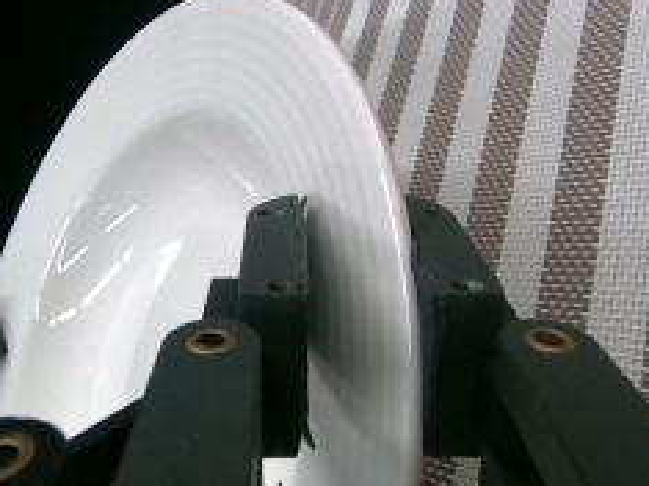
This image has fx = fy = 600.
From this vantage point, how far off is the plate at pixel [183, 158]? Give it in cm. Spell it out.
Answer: eighteen centimetres
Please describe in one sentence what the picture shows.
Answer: A dark gripper with brass-coloured fittings holds the rim of a glossy white dish, with a brown and white striped woven surface behind it.
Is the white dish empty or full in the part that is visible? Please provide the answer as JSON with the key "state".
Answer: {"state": "empty"}
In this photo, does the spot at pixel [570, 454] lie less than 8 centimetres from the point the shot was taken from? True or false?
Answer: true
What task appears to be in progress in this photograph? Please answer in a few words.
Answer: Gripping a dish by its rim
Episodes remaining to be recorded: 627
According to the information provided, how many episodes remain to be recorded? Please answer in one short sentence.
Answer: There are 627 episodes remaining to be recorded.
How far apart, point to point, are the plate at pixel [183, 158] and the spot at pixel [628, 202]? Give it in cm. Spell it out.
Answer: twelve centimetres
